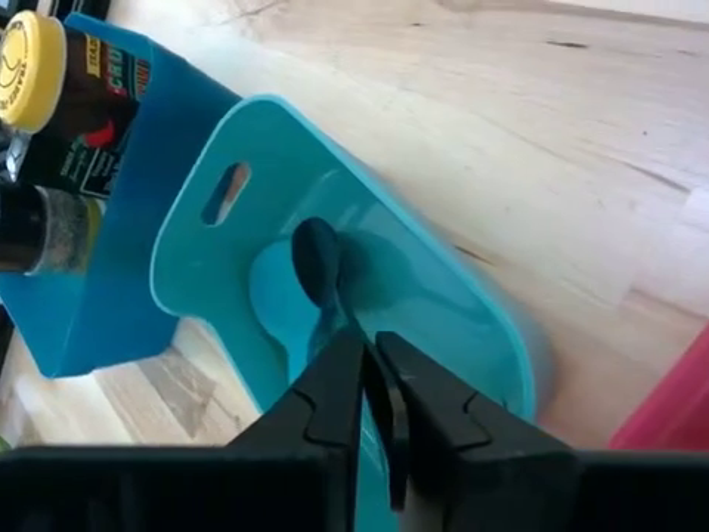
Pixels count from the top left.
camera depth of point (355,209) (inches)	8.5
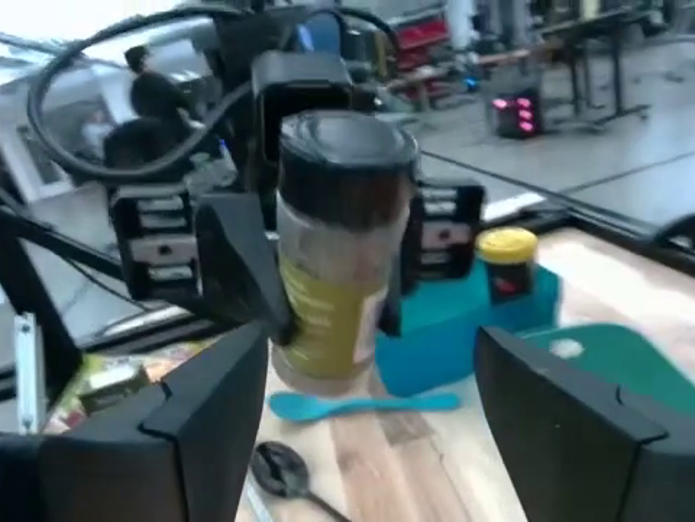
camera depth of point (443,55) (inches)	202.9
